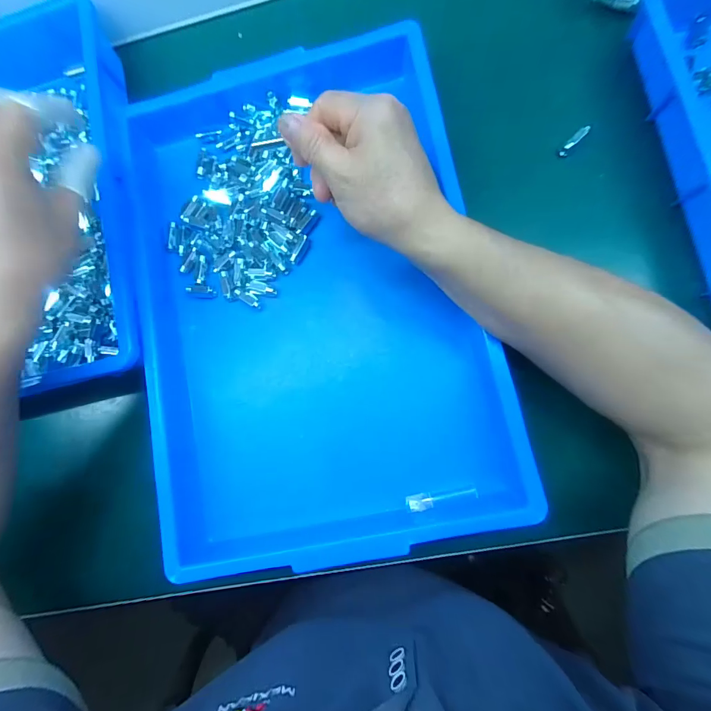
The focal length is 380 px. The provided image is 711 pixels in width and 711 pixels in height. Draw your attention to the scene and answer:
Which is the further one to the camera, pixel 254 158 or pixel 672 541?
pixel 254 158

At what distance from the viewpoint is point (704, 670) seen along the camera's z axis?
0.594 ft

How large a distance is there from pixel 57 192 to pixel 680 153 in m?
0.465

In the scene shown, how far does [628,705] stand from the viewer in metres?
0.188

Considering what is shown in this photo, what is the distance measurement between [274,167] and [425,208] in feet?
0.606

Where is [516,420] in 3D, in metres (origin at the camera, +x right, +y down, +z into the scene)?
(0.118, 0.048, 0.277)

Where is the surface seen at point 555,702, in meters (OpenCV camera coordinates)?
(0.104, 0.181, 0.197)

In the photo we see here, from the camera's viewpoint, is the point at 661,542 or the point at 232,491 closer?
the point at 661,542

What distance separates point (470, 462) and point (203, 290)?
0.283 m

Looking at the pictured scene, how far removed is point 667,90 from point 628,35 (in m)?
0.079

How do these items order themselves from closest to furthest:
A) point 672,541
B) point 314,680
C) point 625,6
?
point 672,541 → point 314,680 → point 625,6

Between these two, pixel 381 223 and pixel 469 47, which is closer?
pixel 381 223

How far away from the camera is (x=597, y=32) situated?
1.129 feet

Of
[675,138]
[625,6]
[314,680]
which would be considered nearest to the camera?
[314,680]

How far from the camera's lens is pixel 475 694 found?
0.214 m

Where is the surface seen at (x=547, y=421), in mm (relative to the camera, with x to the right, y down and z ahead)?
(161, 55, 316)

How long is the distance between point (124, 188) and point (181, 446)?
0.240m

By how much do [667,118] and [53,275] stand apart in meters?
0.490

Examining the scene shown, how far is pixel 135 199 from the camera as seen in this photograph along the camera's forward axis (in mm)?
353

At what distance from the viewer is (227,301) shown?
1.176 ft

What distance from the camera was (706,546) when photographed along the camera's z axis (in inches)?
7.85

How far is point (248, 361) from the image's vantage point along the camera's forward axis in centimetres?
35.4

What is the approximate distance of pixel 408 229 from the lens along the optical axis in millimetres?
246
